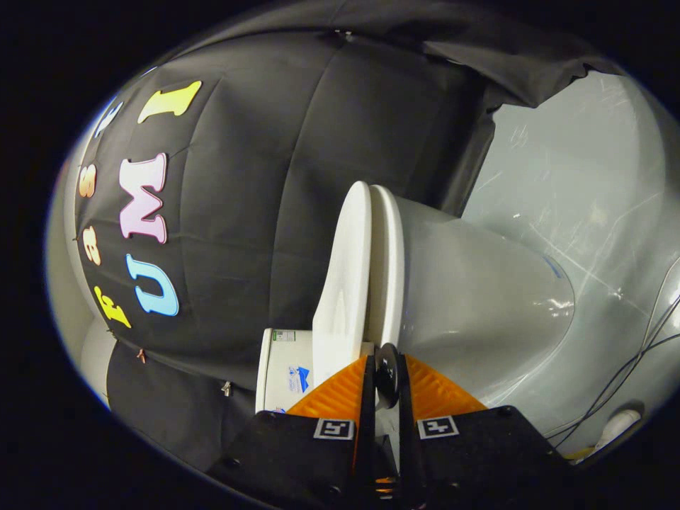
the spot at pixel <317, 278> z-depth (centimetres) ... 82
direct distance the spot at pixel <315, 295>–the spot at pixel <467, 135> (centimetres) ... 85
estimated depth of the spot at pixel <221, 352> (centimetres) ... 96
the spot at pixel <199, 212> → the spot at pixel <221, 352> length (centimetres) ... 77
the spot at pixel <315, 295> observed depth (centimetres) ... 85
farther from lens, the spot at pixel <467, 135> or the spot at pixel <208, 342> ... spot at pixel <208, 342>
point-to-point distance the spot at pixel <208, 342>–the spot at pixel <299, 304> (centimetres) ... 57
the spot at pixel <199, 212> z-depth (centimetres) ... 68
